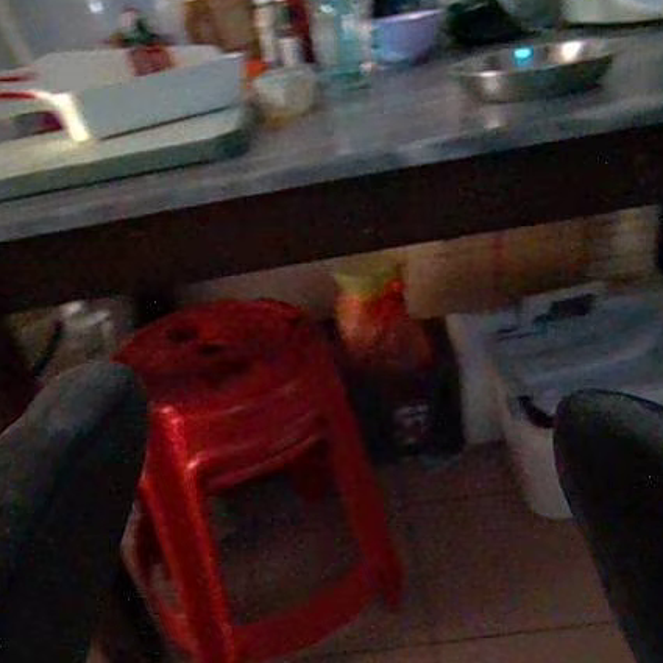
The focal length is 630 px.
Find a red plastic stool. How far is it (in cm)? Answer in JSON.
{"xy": [244, 390], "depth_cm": 76.3}
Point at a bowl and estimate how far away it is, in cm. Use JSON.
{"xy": [577, 63], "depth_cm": 53.9}
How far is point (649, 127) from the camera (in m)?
0.511
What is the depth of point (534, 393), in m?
0.951
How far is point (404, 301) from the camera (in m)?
1.170
